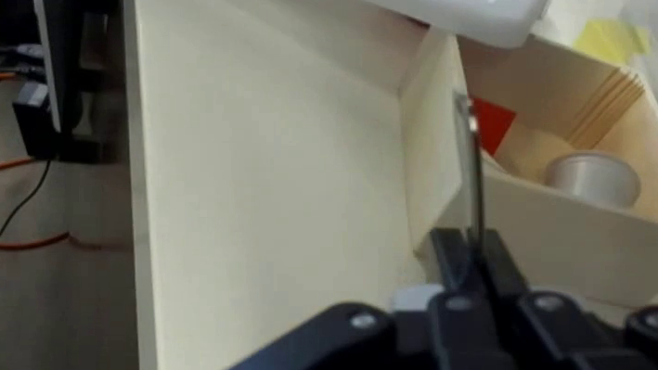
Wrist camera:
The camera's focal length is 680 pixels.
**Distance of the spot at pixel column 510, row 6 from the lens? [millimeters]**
Estimated at 368mm.

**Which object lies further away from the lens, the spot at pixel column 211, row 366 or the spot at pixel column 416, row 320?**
The spot at pixel column 211, row 366, by depth.

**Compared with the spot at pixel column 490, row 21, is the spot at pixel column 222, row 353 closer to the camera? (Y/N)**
Y

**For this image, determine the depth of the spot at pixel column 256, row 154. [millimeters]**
The spot at pixel column 256, row 154 sits about 336mm away.

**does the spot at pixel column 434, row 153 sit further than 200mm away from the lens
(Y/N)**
Y

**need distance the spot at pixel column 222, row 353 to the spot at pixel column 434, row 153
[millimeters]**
Straight line: 140mm.

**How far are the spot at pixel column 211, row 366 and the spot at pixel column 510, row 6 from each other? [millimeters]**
I get 245mm.

